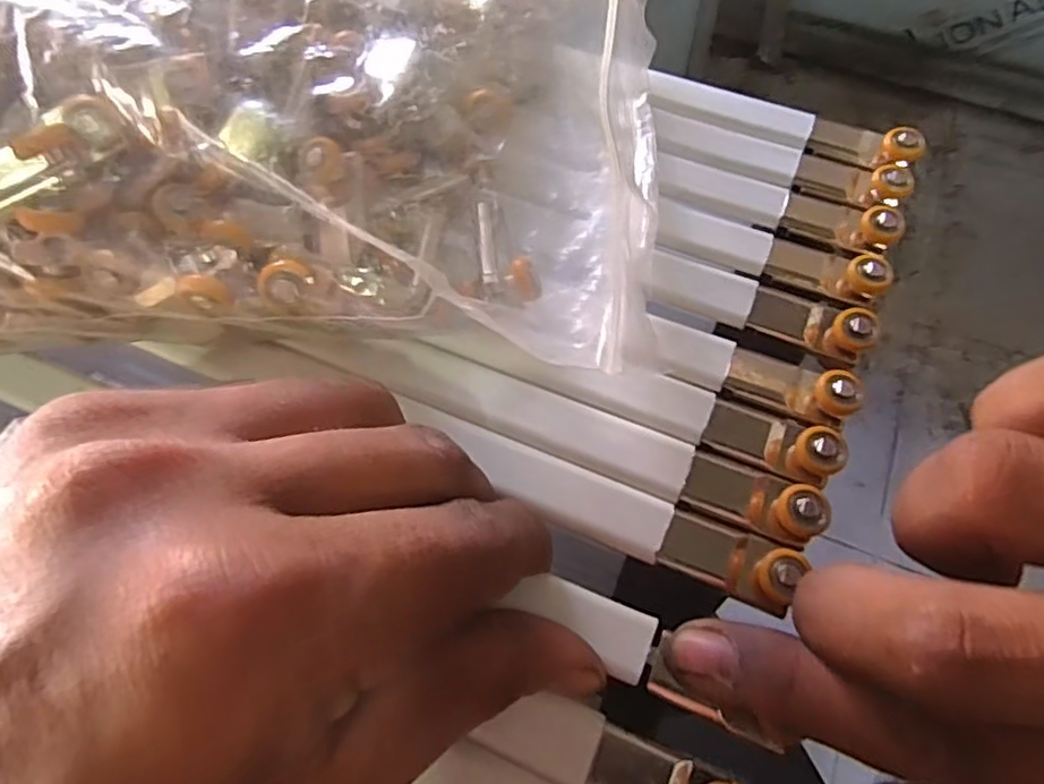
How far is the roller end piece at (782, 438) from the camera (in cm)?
18.1
